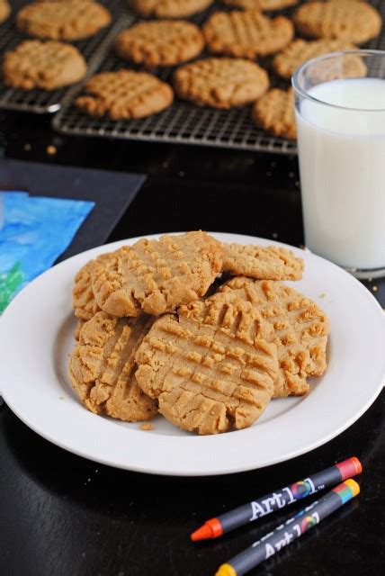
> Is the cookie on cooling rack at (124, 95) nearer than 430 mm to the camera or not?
no
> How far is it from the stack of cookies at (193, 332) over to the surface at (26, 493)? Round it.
about 11 cm
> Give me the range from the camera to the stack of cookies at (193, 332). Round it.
about 63 cm
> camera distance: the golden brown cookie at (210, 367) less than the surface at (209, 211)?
yes
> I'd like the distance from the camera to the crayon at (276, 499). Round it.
about 58 cm
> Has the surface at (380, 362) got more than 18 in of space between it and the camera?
yes
